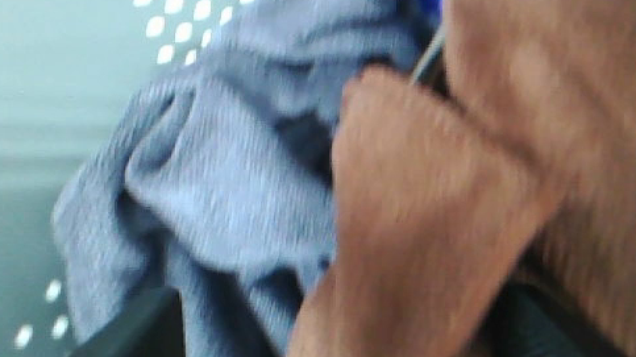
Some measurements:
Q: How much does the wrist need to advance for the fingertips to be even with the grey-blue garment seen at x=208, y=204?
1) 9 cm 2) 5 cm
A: 2
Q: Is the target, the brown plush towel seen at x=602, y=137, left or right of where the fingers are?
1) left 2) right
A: 2
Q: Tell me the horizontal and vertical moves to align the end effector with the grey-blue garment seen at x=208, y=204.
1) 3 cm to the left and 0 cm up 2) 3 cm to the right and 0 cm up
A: 1
